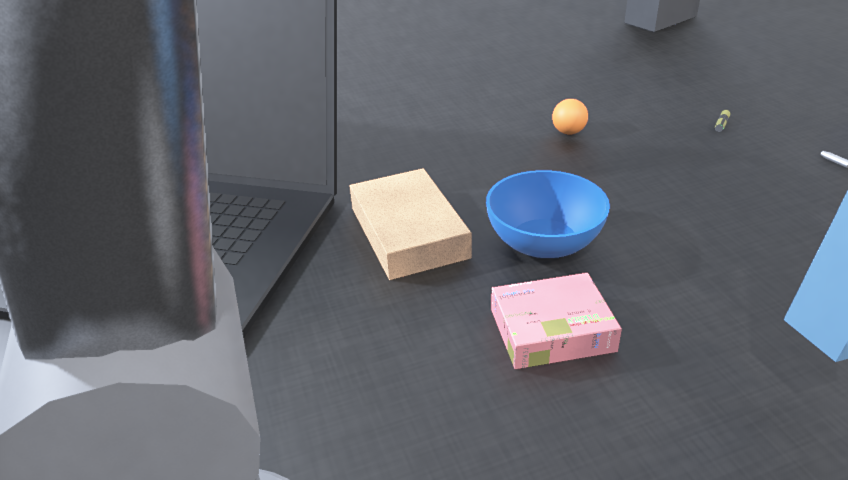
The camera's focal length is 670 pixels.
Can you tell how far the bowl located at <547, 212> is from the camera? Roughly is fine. Somewhere near 68cm.
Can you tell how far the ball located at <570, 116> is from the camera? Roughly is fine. Somewhere near 80cm.
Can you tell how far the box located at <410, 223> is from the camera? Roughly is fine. Somewhere near 64cm.
